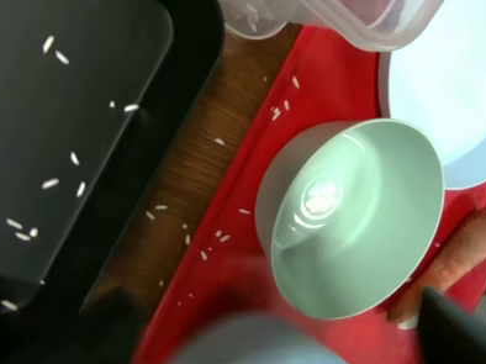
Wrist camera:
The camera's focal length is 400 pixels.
lateral gap to the tray @ (x=222, y=285) = 3 centimeters left
the tray @ (x=222, y=285) depth value = 25 centimeters
